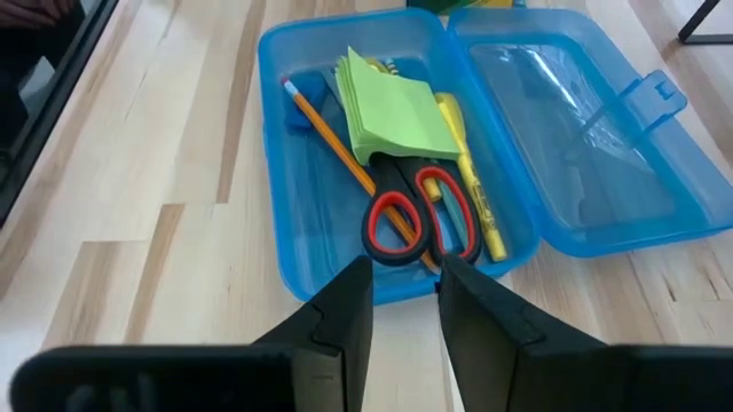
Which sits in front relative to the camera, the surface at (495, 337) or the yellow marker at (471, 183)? The surface at (495, 337)
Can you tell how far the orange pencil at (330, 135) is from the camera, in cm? 26.4cm
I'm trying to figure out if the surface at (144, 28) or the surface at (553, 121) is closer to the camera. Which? The surface at (553, 121)
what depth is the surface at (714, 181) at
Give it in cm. 25.4cm
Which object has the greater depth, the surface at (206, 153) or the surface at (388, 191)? The surface at (206, 153)
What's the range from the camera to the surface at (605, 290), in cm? 22.1cm
